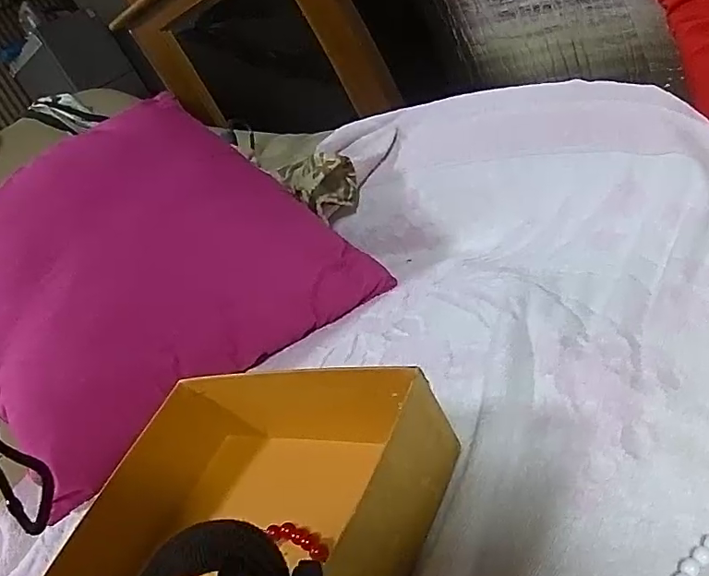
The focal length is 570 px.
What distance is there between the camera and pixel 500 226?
1.839 feet

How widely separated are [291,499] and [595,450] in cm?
18.1

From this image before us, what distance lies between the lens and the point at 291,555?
0.282m

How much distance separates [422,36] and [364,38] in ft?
0.551

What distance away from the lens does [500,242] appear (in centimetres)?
55.0

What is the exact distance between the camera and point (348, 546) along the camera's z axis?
0.692 feet

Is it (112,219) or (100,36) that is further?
(100,36)

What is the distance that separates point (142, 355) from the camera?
44.6 centimetres

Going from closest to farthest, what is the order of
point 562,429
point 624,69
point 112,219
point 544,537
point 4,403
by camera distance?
point 544,537 < point 562,429 < point 4,403 < point 112,219 < point 624,69

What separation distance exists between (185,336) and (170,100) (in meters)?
0.362

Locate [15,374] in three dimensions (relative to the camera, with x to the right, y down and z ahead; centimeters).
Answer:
(-29.0, 6.3, 42.2)

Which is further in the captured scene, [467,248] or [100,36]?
[100,36]

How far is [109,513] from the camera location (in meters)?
0.322

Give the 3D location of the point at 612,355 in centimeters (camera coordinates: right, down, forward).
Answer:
(16.0, 3.3, 32.4)

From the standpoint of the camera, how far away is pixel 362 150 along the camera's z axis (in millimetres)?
677

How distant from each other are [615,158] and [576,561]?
0.404 meters

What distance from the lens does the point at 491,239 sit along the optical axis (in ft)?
1.842

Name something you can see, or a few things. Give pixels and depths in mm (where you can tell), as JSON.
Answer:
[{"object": "orange box", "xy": [425, 464], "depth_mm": 265}, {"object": "black hair tie", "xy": [203, 561]}, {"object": "red bead bracelet", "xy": [300, 540]}, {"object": "pink pillow", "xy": [143, 257], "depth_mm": 479}, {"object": "pink blanket", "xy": [669, 349], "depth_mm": 310}]
